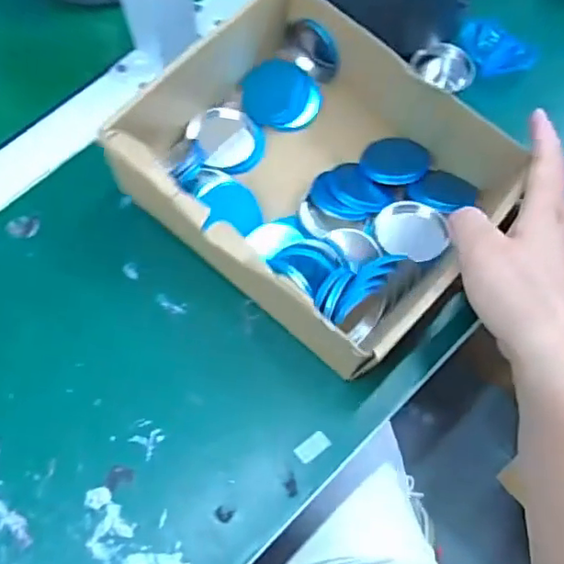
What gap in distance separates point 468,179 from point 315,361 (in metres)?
0.168

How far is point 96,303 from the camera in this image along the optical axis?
0.400m

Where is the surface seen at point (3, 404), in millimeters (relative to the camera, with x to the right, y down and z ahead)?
(-178, 79, 371)

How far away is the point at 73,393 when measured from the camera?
1.229ft

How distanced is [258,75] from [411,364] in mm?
233

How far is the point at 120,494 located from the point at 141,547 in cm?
3.3

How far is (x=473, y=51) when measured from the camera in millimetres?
479

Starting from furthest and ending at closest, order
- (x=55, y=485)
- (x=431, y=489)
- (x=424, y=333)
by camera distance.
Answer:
(x=431, y=489) > (x=424, y=333) > (x=55, y=485)

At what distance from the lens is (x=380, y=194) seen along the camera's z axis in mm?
414

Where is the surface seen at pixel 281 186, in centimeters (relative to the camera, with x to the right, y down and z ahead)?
(-0.1, -6.7, 42.6)

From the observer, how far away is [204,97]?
0.416 meters

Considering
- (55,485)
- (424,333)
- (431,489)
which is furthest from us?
(431,489)

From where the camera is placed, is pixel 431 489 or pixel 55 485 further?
pixel 431 489

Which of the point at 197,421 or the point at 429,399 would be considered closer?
the point at 197,421

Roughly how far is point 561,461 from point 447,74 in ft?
1.005

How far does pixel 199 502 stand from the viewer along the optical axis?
348 mm

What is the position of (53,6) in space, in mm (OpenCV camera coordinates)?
(-206, -246, 543)

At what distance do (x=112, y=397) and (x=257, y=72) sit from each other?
0.253 meters

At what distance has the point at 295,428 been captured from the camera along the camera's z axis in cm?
36.6

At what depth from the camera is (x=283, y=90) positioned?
434mm

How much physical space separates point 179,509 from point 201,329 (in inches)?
4.48

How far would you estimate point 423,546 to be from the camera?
19.76 inches
